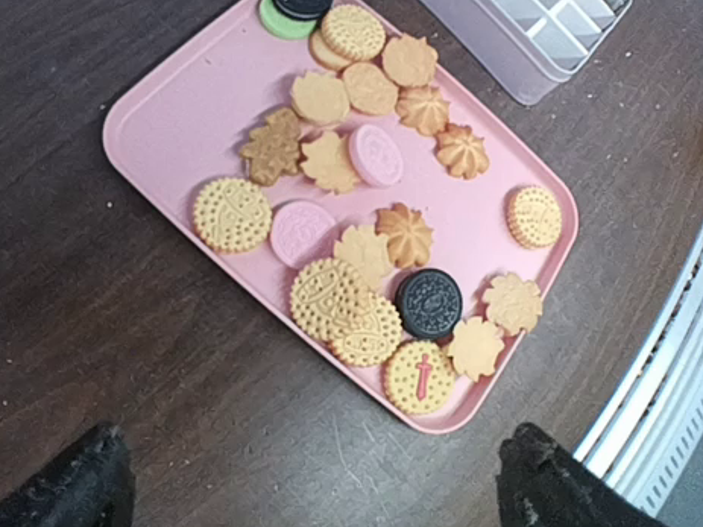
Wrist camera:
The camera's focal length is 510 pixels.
Query: If the pink tray at (178, 129) were slid sideways to the nearer side edge of the photo, which edge would it reach, left or right?
Result: left
Query: Because of the white divided box at (532, 32), which side of the frame is the risky lane, left or right?
Result: right
Query: A person stands in front of the camera, facing it. Which of their hands, left or right, is nearer to the round golden cookie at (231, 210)?
Result: right
Query: Pushing it toward the image centre, which direction does the round golden cookie go: right or left?
Result: right
